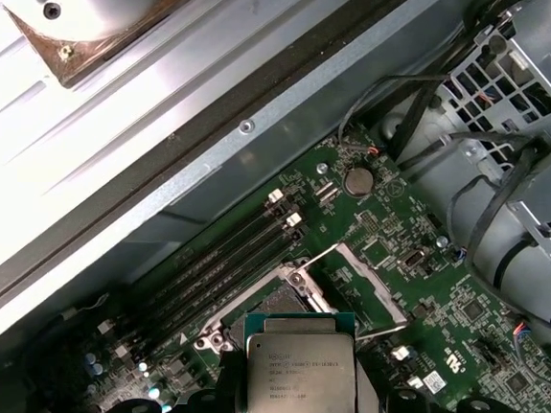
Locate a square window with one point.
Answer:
[372, 282]

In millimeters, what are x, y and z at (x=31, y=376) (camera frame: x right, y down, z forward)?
(-156, 108, 237)

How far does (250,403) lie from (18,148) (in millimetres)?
285

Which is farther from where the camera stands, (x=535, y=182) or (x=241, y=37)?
(x=241, y=37)

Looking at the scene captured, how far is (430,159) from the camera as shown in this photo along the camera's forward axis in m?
0.291

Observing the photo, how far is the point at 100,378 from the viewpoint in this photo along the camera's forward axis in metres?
0.268

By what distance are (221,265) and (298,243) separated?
0.057 metres

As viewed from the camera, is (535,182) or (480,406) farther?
(535,182)

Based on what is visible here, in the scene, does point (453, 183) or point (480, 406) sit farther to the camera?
point (453, 183)

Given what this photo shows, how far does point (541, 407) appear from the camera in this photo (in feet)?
0.844

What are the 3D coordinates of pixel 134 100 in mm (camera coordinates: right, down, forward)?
(-113, -85, 306)

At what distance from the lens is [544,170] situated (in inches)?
7.53

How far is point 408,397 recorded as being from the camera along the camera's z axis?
0.358ft

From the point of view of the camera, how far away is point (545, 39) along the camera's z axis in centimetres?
20.0

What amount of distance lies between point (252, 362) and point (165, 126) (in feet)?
0.717

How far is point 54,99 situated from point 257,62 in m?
0.167

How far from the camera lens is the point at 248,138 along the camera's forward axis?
13.0 centimetres

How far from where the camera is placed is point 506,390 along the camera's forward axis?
259 mm
